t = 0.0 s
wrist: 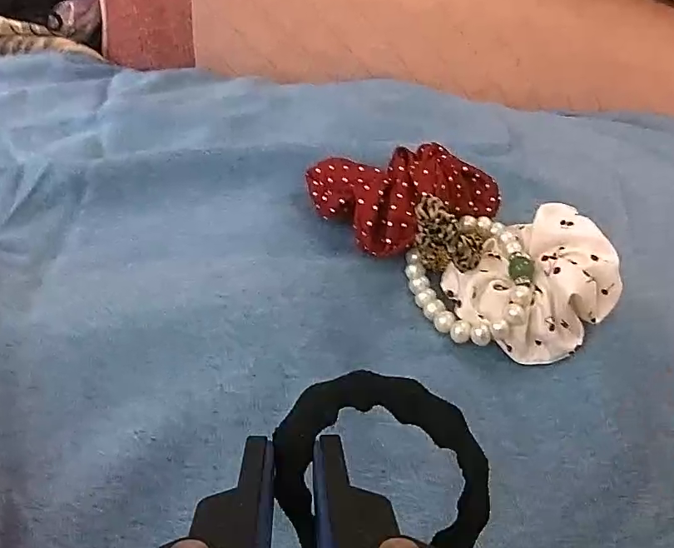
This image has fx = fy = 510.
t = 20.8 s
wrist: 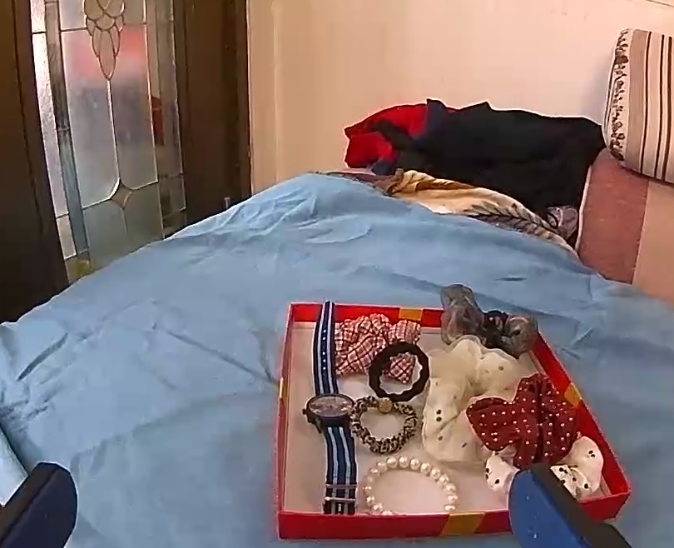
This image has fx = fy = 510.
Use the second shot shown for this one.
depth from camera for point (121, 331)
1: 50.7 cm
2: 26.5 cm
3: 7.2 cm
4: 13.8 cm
1
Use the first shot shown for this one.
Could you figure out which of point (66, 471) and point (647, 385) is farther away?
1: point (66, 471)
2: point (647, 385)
2
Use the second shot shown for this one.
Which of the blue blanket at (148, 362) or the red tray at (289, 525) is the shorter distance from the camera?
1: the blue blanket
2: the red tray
2
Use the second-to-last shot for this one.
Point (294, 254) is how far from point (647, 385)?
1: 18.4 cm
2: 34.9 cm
1
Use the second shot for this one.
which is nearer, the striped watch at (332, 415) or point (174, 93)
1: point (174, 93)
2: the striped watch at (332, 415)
2
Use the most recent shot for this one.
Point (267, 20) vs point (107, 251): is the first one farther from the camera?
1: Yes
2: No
1
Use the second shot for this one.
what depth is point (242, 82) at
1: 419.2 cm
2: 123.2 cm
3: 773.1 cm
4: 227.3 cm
2
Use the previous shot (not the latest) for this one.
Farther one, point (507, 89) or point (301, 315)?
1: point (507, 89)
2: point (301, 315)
1
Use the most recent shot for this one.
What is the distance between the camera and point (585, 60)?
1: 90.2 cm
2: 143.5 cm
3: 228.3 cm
1
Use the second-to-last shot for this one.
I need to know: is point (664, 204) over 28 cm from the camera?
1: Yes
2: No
1
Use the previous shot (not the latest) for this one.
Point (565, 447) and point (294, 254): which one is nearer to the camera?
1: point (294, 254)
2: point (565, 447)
2
